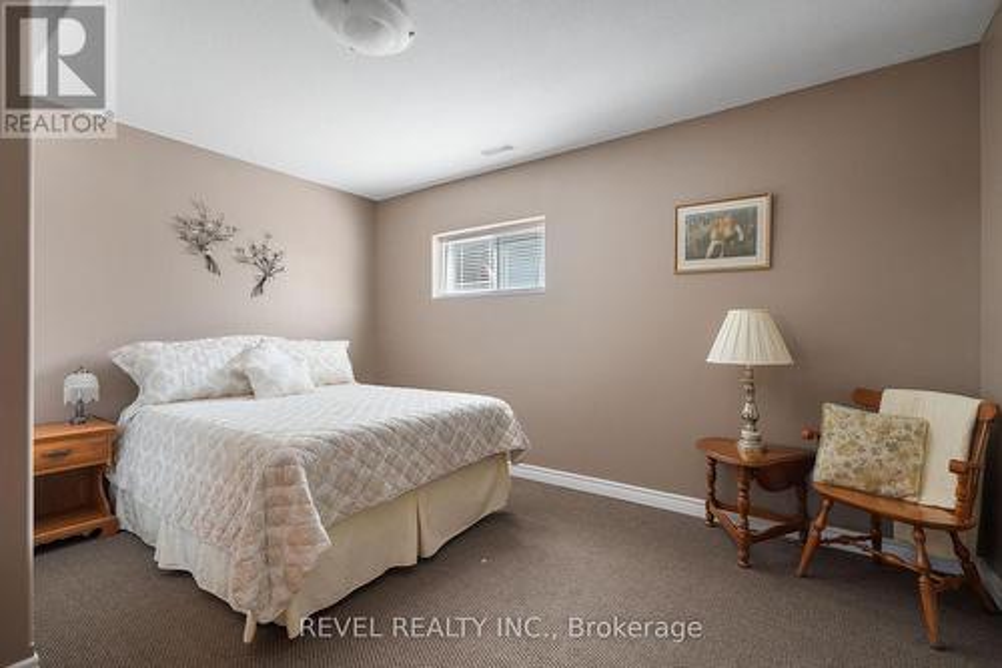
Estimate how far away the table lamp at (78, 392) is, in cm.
253.3
